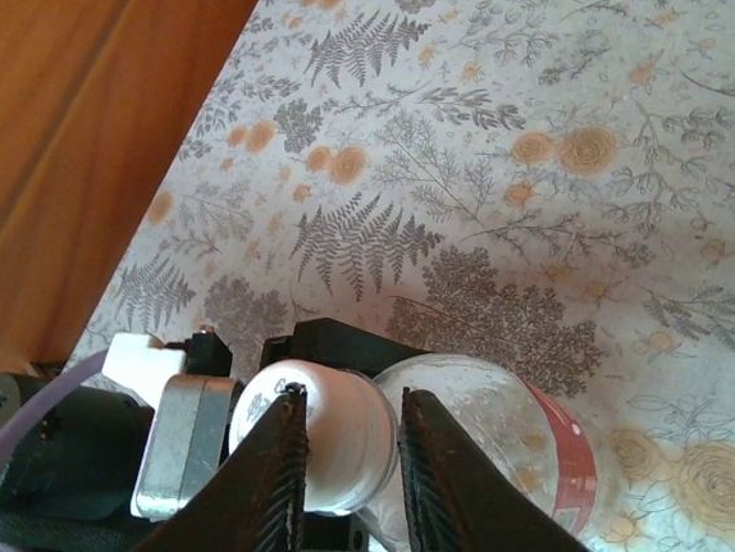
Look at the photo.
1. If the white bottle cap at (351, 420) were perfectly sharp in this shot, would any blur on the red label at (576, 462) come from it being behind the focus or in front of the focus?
Behind the focus
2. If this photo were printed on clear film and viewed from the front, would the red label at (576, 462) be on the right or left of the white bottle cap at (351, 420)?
Right
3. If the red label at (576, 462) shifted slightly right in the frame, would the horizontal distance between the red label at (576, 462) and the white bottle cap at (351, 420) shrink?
No
